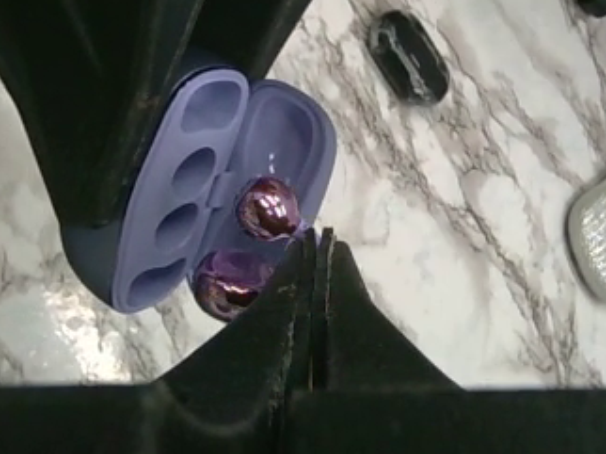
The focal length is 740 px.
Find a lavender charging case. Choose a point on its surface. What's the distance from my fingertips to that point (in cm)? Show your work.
Where the fingertips would meet: pixel (319, 256), depth ≈ 14.9 cm
Lavender charging case: pixel (228, 130), depth ≈ 16.6 cm
Forward = object depth − fingertip depth = 16.6 − 14.9 = 1.7 cm
Right of the fingertips ≈ -2.1 cm
Down from the fingertips ≈ -2.6 cm
Total distance = √(forward² + right² + down²) = √(1.7² + (-2.1)² + (-2.6)²) = 3.7 cm
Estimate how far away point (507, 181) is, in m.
0.528
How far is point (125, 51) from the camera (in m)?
0.139
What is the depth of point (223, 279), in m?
0.148
